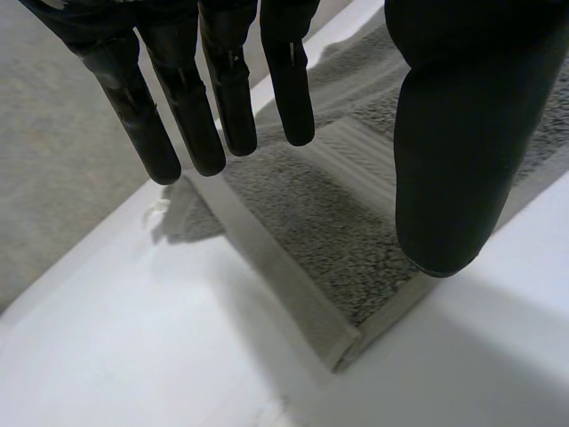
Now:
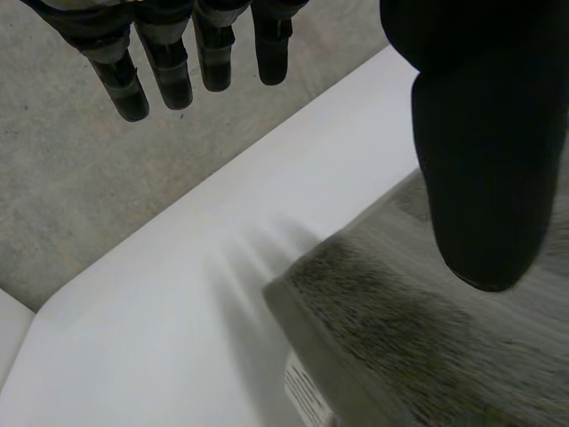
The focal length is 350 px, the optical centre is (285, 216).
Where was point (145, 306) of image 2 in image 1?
[82, 285]
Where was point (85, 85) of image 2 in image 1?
[21, 108]
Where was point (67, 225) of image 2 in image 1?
[19, 236]
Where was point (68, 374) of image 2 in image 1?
[18, 349]
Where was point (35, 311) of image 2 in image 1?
out of view
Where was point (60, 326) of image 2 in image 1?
[15, 321]
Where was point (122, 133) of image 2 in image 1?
[61, 148]
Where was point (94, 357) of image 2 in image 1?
[40, 331]
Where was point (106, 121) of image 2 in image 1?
[45, 139]
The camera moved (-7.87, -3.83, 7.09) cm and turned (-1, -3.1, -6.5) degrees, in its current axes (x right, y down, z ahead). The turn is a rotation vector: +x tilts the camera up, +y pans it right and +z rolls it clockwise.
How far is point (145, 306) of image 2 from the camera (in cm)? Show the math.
Same point in image 1: (82, 285)
Lens distortion: small
With the camera's turn undone = (82, 285) rotated by (1, 3.1, 6.5) degrees = (101, 255)
Disparity in y = 255 - 306 = -51 px
Pixels from centre = 255 - 216 = 39 px
Depth = (focal length × move down - pixels from centre × move ahead) / disparity = (350 × (-3.83) - 39 × 7.09) / (-51) = (-1340.5 - 276.51) / (-51) = -1617.01 / (-51) = 31.7 cm
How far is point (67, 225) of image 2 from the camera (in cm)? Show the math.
Same point in image 1: (19, 236)
Lens distortion: small
With the camera's turn undone = (19, 236) rotated by (1, 3.1, 6.5) degrees = (48, 201)
Disparity in y = 201 - 225 = -24 px
Pixels from centre = 201 - 216 = -15 px
Depth = (focal length × move down - pixels from centre × move ahead) / disparity = (350 × (-3.83) - (-15) × 7.09) / (-24) = (-1340.5 - (-106.35)) / (-24) = -1234.15 / (-24) = 51.4 cm
